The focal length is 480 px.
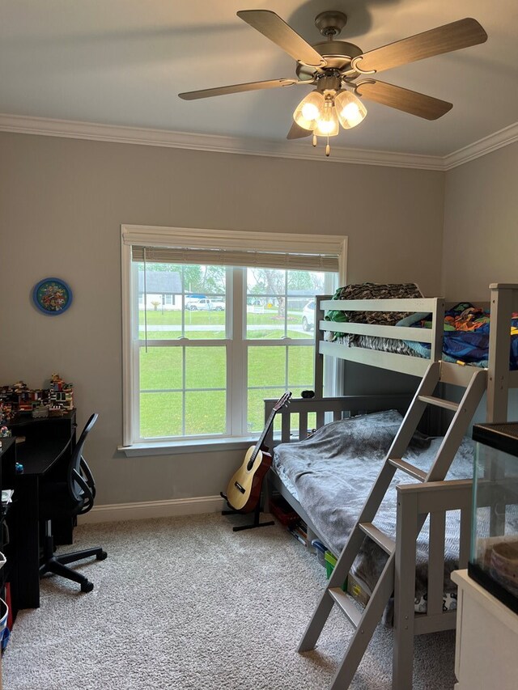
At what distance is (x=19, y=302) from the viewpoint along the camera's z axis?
3051mm

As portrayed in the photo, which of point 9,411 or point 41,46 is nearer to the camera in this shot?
point 41,46

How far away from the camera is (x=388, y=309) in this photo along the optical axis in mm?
2465

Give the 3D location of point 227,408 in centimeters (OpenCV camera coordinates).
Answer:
(-23, 47, 355)

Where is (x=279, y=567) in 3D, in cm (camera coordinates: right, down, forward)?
(12, 126, 274)

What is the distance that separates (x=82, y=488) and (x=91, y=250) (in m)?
1.51

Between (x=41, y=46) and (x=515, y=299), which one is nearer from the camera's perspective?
(x=515, y=299)

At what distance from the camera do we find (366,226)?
11.9ft

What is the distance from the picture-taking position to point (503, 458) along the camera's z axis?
1034mm

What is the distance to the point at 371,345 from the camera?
2.74 metres

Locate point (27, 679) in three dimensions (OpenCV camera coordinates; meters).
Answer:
(-0.92, 1.32, 1.91)

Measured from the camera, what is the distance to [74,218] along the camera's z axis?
3.12m

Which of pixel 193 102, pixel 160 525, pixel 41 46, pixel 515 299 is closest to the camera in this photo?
pixel 515 299

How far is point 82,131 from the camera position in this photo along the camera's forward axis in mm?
3053

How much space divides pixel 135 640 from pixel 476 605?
5.50 feet

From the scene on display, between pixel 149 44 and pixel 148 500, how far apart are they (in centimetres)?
271

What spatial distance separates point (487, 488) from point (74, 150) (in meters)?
3.06

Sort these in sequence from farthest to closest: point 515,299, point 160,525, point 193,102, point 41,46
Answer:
point 160,525
point 193,102
point 41,46
point 515,299

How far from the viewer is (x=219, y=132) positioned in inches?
125

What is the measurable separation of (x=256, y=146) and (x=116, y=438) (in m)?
2.22

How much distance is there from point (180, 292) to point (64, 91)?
1381 millimetres

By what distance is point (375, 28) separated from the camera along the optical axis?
1.94m

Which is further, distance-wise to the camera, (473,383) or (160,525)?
(160,525)
